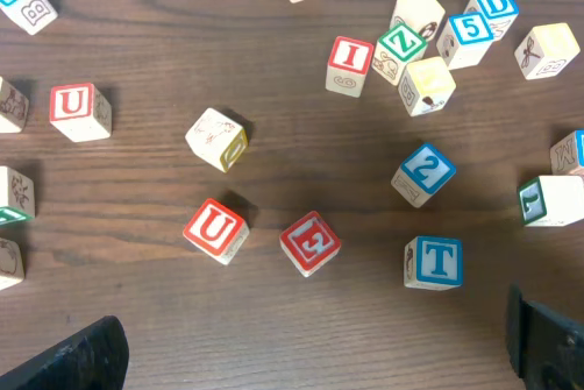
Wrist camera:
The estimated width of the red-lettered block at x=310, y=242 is 31 mm.
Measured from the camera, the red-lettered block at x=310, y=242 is 243 mm away.
